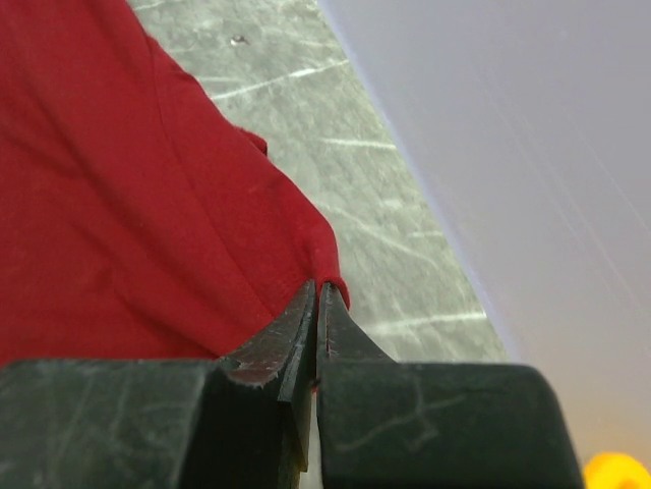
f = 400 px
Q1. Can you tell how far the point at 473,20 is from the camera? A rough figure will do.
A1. About 24 cm

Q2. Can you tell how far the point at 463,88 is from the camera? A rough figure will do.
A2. About 26 cm

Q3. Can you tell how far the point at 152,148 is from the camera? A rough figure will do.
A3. About 23 cm

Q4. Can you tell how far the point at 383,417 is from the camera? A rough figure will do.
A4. About 3 cm

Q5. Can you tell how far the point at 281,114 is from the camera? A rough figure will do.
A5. About 31 cm

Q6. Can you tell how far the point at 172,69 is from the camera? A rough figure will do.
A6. About 24 cm

